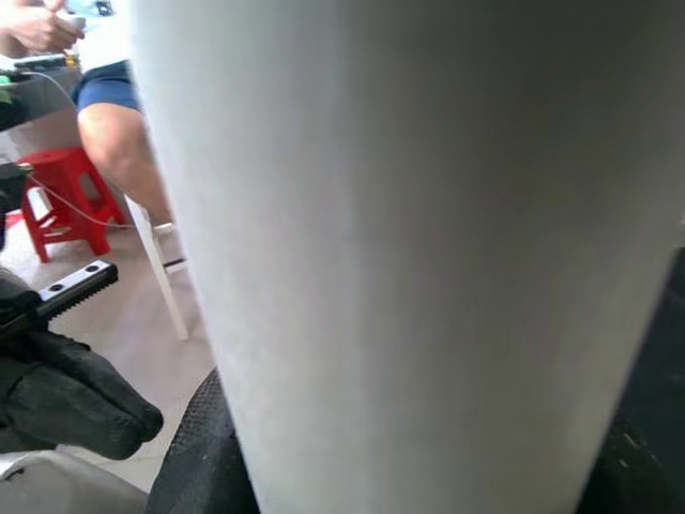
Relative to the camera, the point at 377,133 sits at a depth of 4 cm.
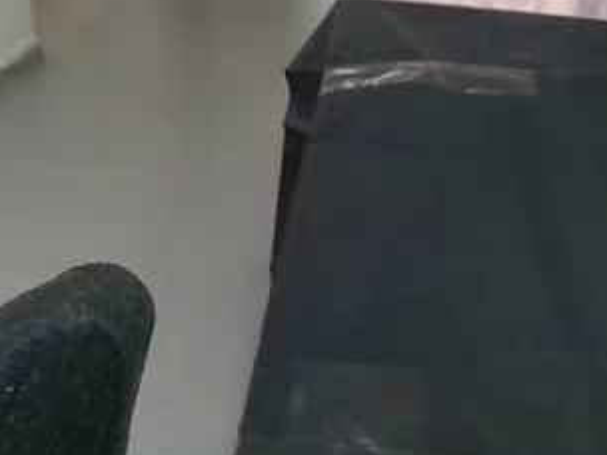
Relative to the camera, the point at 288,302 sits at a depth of 42 cm.
